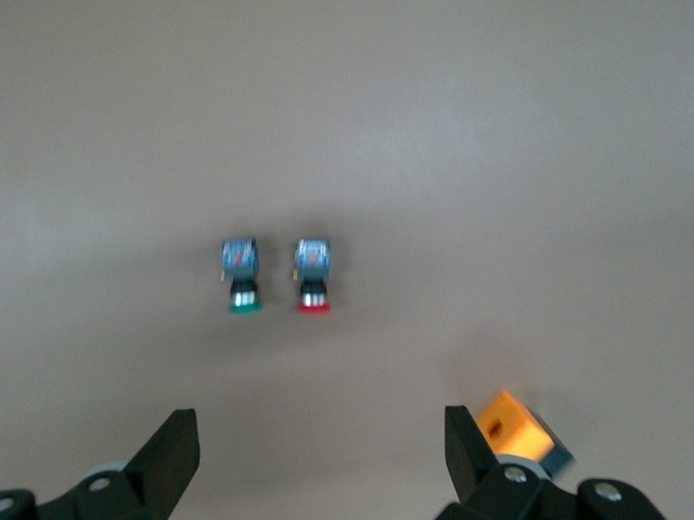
Query: Please report the distance between the lens and the spot at pixel 56,319. (Unit: mm) No need to be exact.
Result: 482 mm.
Query: In this image, which is closer: the spot at pixel 183,37 or the spot at pixel 390,403?
Result: The spot at pixel 183,37.
Query: How much distance separates the camera from the spot at pixel 303,319? (Unit: mm) No need to be exact.
Result: 482 mm.
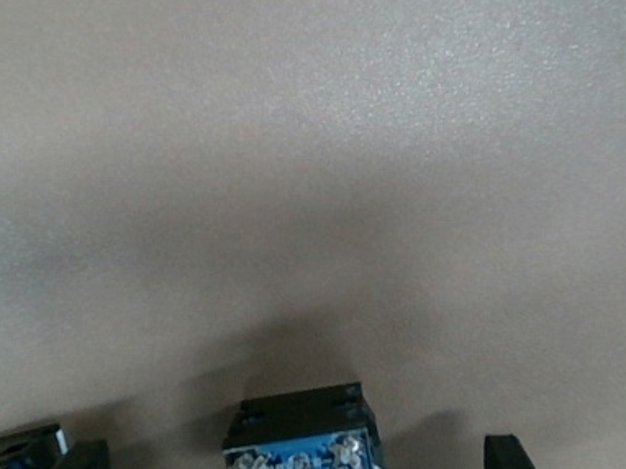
Query: Please report the distance between the lens and the spot at pixel 526,464. (Unit: mm) No need to be exact.
Result: 132 mm.
Query: How much distance separates the camera from the spot at pixel 285,227? (Unit: mm) No need to be exact.
Result: 165 mm.
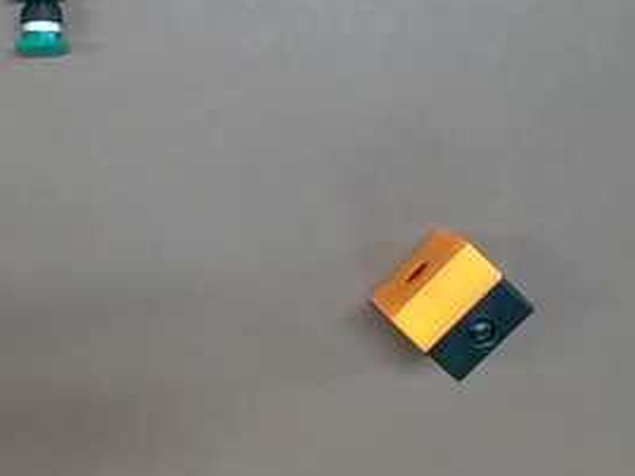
Query: Please report the distance between the lens and the spot at pixel 124,219. (Unit: mm) No need to be exact.
Result: 664 mm.
Query: How much distance separates the camera from the spot at pixel 621,306? (Unit: mm) No need to be exact.
Result: 725 mm.
